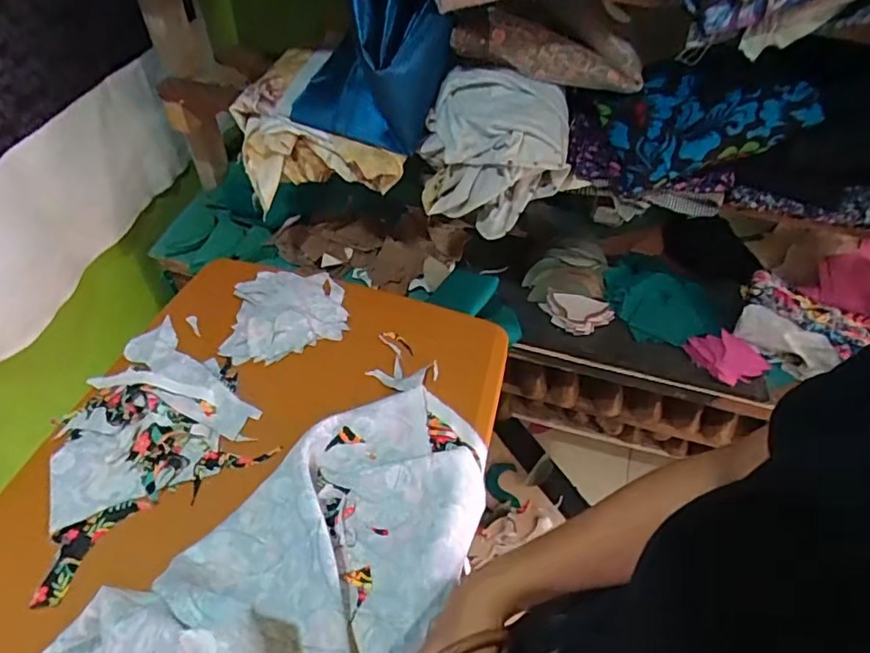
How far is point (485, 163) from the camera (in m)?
0.693
